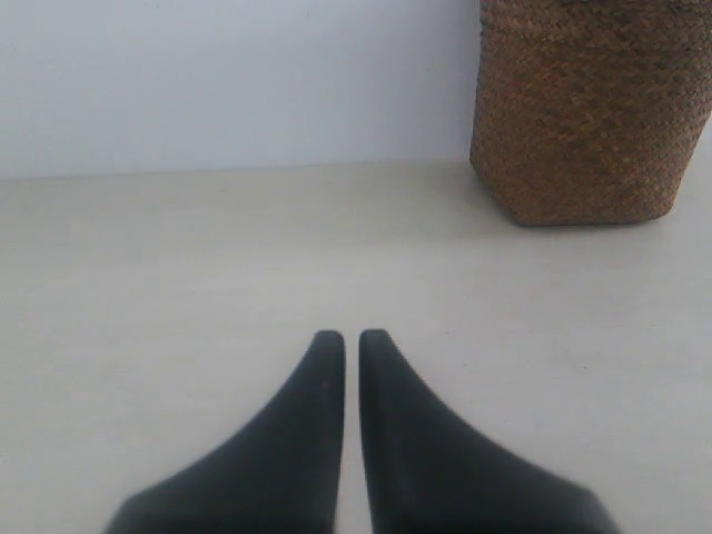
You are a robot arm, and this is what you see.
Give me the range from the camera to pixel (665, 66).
around 41.8 cm

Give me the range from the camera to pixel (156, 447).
around 32.0 cm

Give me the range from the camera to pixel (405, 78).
around 61.2 cm

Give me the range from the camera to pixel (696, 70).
around 42.5 cm

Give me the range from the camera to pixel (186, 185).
around 62.2 cm

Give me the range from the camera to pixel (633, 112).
around 44.3 cm

